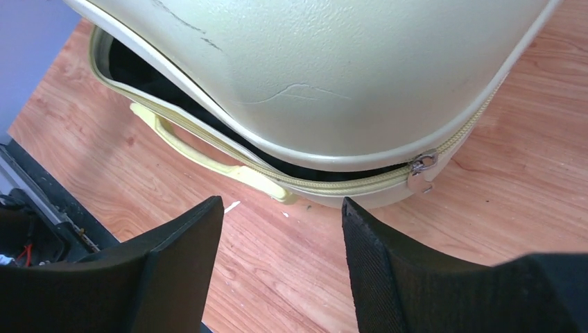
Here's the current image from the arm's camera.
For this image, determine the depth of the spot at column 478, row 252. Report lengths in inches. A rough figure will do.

About 9 in from the camera.

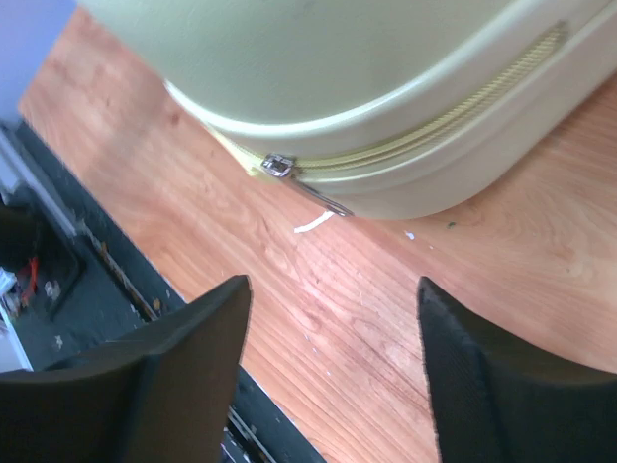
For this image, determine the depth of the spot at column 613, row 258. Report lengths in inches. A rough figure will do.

About 8 in from the camera.

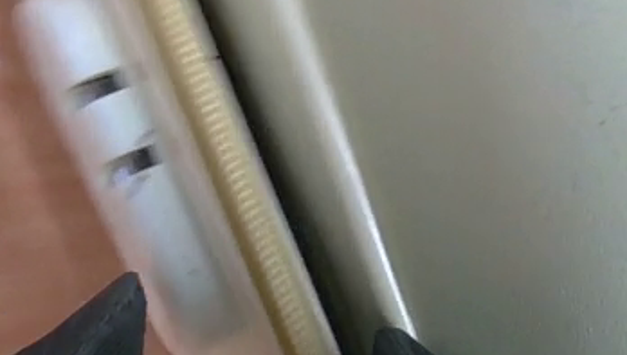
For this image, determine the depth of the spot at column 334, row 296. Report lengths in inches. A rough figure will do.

About 6 in from the camera.

